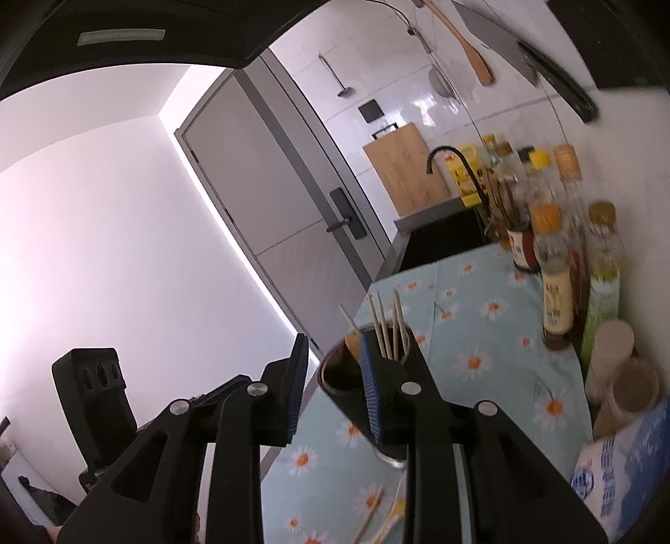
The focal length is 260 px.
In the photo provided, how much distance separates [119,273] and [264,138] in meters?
1.061

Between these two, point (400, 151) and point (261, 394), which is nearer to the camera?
point (261, 394)

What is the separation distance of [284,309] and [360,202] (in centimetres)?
95.8

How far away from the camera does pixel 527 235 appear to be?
36.7cm

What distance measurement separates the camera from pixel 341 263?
142.4 centimetres

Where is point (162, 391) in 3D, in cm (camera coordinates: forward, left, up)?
(104.1, 89.4, -60.0)

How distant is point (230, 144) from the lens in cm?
127.8

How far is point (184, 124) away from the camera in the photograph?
1.287 m

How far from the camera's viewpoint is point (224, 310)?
1496mm

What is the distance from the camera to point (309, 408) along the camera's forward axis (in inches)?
17.31

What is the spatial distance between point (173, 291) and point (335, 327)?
3.441 ft

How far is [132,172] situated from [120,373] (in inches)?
62.85

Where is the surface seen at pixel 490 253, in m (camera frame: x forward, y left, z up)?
(0.555, -0.398, 0.062)

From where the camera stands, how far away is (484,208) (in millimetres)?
822

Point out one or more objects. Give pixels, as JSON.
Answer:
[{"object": "blue salt bag", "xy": [620, 469]}]

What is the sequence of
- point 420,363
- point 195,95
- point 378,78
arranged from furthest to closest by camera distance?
1. point 195,95
2. point 378,78
3. point 420,363

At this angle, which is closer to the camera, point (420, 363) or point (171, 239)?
point (420, 363)

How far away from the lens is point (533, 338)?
0.290 meters
